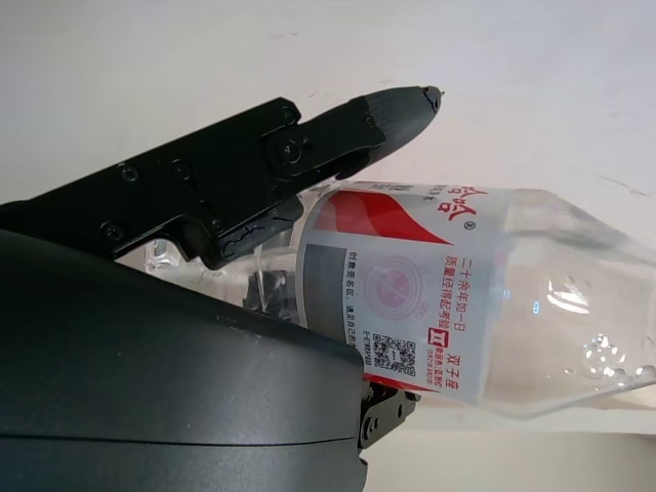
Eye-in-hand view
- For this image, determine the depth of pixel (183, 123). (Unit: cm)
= 30.9
